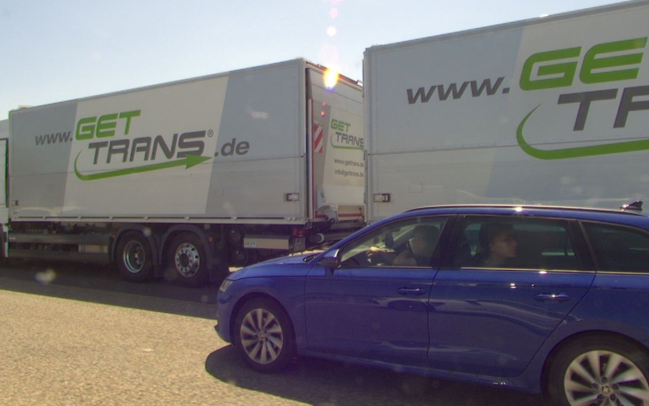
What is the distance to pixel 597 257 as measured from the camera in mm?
3512

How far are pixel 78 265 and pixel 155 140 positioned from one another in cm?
488

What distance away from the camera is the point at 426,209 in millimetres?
4504

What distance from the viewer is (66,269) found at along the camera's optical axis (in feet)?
39.3

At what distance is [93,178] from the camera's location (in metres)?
10.7

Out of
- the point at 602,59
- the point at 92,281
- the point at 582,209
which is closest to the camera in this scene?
the point at 582,209

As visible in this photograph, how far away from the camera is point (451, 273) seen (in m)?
3.86

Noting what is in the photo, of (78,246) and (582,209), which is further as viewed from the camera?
(78,246)

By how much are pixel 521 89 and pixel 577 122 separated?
75 centimetres

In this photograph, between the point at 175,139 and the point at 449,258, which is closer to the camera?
the point at 449,258

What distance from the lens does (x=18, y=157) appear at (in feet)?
39.0

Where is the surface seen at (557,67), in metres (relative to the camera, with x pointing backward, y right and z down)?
(-6.30, 2.76, -1.55)

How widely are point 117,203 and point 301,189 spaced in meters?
4.28

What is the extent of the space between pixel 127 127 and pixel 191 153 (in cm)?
179

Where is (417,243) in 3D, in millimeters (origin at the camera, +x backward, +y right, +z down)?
(-4292, 758, 316)

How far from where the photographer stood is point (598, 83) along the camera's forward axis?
20.0 feet

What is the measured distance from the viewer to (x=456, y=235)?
3.96 metres

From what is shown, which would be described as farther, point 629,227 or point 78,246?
point 78,246

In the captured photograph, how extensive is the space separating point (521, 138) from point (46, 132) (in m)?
9.95

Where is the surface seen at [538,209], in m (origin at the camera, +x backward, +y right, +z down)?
(-3.95, 1.59, 0.05)

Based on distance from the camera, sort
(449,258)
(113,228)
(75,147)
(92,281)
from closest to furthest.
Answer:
1. (449,258)
2. (92,281)
3. (75,147)
4. (113,228)

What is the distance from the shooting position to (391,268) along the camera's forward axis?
4098 millimetres

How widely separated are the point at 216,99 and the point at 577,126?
5.61 metres
